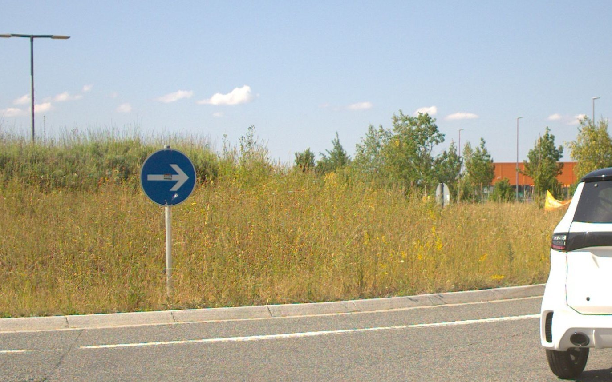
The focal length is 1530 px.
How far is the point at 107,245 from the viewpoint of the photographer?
17.6 m

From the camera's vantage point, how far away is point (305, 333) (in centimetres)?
1348

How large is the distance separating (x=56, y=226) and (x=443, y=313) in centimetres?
548

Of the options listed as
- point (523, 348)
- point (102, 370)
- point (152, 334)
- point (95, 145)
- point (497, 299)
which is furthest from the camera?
point (95, 145)

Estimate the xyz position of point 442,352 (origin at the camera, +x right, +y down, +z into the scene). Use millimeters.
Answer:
(1077, 1265, 12023)

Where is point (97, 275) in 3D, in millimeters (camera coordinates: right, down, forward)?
(-2321, 940, 17011)

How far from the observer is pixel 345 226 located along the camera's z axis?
66.4 ft

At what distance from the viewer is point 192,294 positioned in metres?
15.3

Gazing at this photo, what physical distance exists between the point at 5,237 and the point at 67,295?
10.5 feet

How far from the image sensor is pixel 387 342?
41.6ft

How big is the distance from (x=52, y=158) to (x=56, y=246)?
4552 mm

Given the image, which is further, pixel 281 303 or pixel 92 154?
pixel 92 154

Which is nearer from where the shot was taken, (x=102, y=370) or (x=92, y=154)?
(x=102, y=370)

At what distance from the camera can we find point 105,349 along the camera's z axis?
488 inches

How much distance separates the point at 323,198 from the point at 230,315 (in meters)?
8.97

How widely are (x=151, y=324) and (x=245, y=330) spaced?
904 mm

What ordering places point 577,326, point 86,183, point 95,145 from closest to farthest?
point 577,326 → point 86,183 → point 95,145

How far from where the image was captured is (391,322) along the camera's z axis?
14.4m

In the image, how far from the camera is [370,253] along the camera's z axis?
645 inches

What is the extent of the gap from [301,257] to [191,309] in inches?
144

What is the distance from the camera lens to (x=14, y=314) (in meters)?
14.3

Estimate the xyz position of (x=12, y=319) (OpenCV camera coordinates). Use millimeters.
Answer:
(-2669, 1167, 13899)

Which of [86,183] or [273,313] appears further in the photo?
[86,183]
